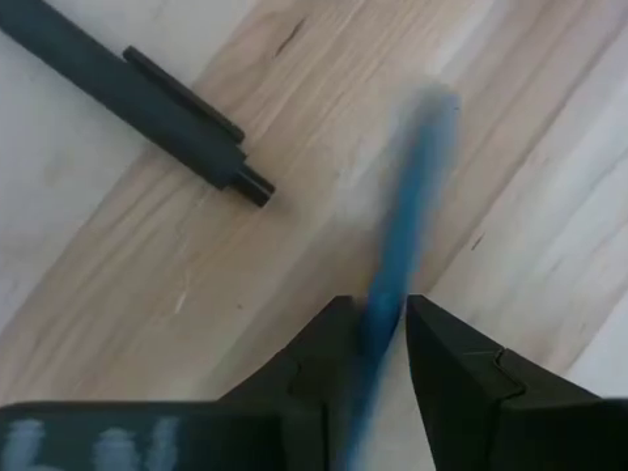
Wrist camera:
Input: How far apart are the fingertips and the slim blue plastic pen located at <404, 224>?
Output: 2 centimeters
